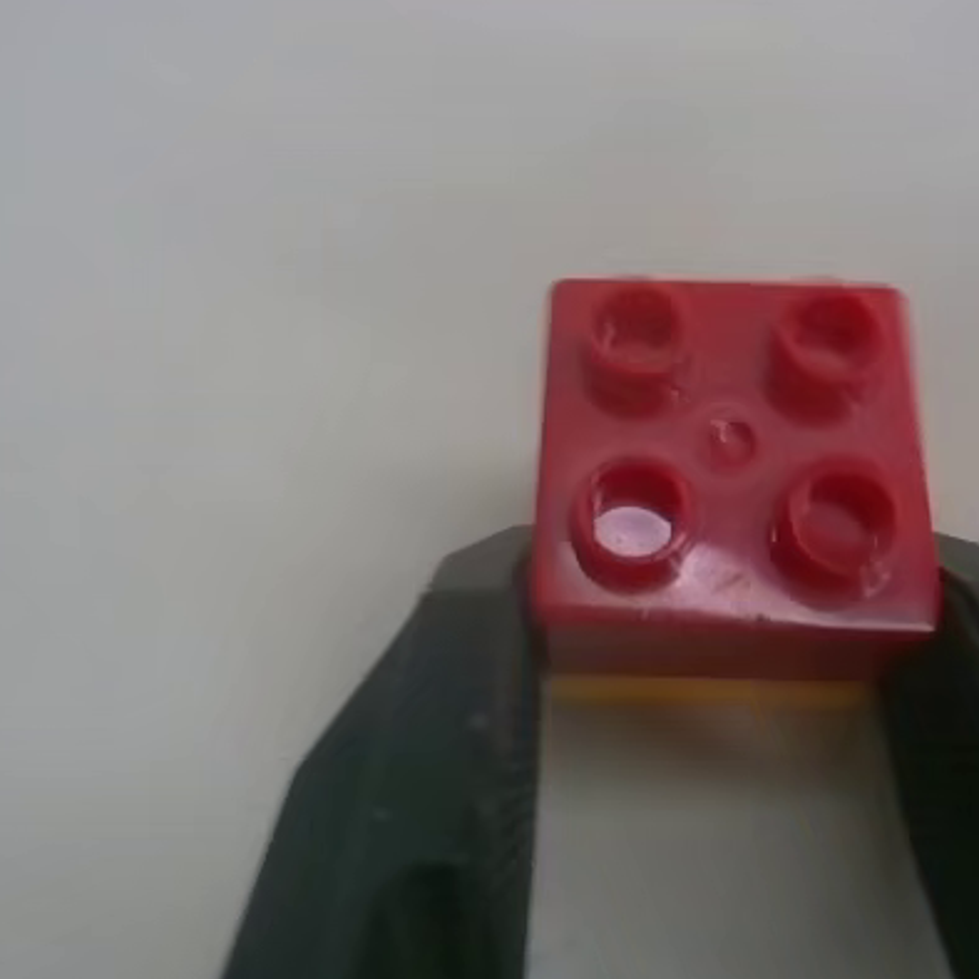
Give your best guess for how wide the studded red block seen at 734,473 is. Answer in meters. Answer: I'd put it at 0.032 meters.
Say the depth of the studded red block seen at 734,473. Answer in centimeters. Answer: Roughly 8.2 centimeters from the viewpoint.
